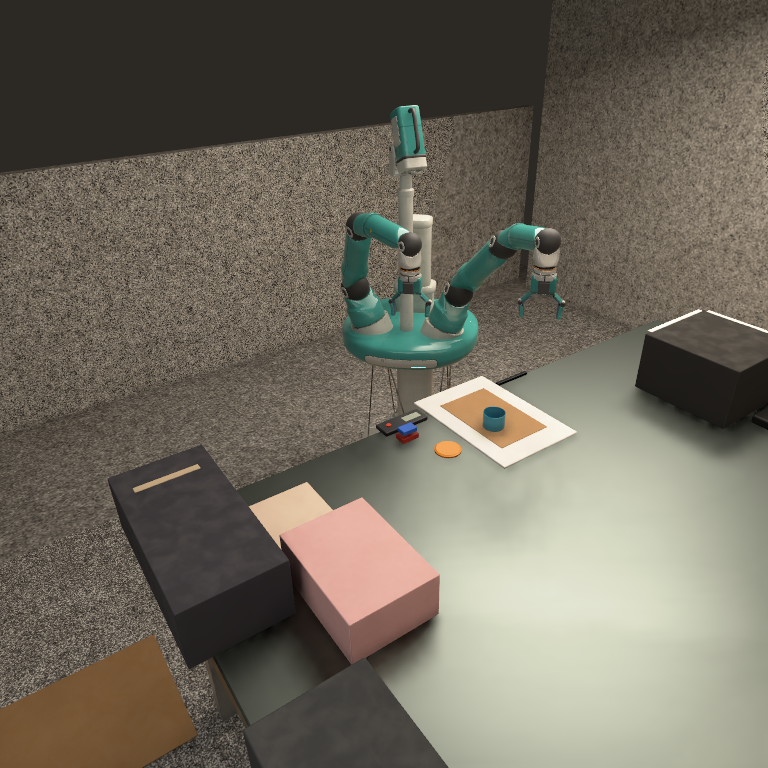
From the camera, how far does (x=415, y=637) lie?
4.339ft

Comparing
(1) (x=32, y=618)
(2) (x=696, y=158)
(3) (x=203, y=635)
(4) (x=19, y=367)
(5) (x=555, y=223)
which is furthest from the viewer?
(5) (x=555, y=223)

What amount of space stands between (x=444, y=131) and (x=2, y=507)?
3.36 metres

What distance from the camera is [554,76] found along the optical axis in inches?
166.71

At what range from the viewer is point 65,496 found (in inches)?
116.77

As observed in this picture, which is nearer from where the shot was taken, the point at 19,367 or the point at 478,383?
the point at 478,383

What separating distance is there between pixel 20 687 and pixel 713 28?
14.003 feet

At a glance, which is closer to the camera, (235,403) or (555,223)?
(235,403)

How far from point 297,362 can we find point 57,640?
215.1 cm

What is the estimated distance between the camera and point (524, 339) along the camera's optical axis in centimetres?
425.6

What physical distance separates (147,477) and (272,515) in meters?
0.32

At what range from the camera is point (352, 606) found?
1.25 meters

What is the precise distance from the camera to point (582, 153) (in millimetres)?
4234

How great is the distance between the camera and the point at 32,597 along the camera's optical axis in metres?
2.45

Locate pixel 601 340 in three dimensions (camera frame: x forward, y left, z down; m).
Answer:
(4.217, -1.436, -0.287)

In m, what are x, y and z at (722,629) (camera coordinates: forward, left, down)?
(1.322, -0.701, 0.508)

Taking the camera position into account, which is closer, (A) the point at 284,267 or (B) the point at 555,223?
(A) the point at 284,267

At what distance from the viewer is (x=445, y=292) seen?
7.717ft

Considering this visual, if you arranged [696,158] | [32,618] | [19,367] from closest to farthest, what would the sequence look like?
[32,618]
[19,367]
[696,158]

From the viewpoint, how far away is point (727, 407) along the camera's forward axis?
1905mm

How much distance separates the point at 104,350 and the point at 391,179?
2.06 meters

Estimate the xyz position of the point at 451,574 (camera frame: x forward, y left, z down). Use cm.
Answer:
(146.8, -15.5, 43.8)

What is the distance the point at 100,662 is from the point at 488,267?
1884 mm
